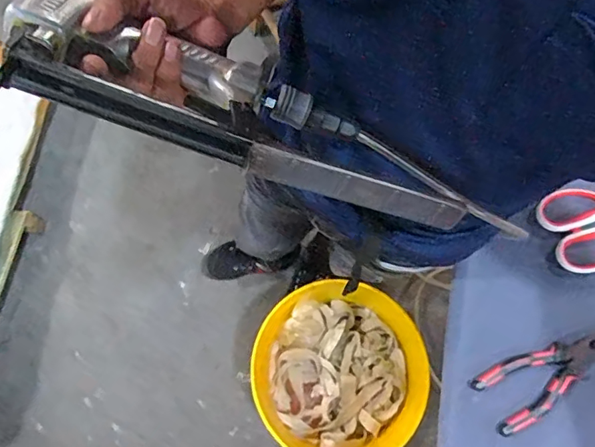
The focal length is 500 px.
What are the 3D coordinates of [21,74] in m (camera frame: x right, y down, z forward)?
(-0.167, -0.090, 0.295)

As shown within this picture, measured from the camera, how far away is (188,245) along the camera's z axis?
4.444ft

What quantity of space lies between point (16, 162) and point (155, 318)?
543mm

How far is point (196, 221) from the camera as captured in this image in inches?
54.04

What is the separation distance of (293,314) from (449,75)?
72.8 centimetres

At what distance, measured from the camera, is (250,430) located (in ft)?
3.98

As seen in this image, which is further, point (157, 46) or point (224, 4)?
point (224, 4)

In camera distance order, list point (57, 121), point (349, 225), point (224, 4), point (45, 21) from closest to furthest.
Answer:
point (45, 21) → point (224, 4) → point (349, 225) → point (57, 121)

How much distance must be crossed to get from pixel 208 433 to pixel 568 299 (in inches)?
36.62

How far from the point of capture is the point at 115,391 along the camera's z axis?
4.037 ft

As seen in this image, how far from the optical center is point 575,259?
590 mm

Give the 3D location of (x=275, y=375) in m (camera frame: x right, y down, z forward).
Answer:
(-0.046, 0.317, 1.073)

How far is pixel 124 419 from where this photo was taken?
4.023ft

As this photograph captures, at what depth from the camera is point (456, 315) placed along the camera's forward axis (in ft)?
1.93

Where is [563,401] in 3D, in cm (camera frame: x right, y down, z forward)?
(28.5, 18.9, 54.7)

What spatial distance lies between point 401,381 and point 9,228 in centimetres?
100.9

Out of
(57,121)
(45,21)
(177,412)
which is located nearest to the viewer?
(45,21)

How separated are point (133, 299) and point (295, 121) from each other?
41.36 inches

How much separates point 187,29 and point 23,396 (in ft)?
4.08

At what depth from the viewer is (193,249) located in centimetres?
135.2

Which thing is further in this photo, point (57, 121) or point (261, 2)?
point (57, 121)

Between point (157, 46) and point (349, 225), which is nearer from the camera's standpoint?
point (157, 46)

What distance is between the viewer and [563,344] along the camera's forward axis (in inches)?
22.08
